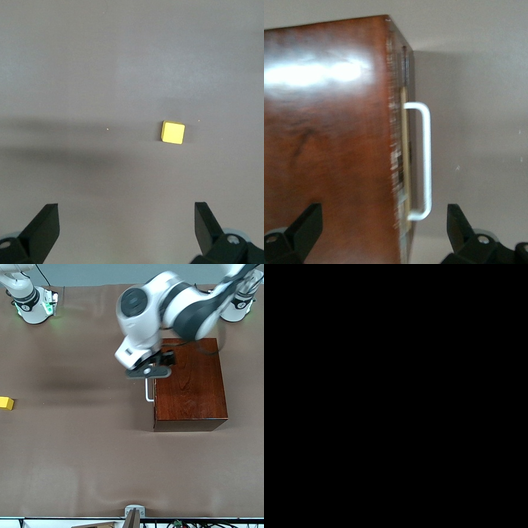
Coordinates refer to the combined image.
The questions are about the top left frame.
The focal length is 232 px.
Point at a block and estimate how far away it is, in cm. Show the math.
Location: (173, 132)
Edge pixels: (161, 130), (183, 134)
Size in the image = sqrt((183 - 161)^2 + (134 - 130)^2) = 22 px
True size ≈ 5.7 cm
Distance = focal length * true size / size in the image = 232 * 5.7 / 22 = 60.1 cm
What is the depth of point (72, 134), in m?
0.628
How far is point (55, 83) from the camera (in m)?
0.610
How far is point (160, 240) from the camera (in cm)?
66.8
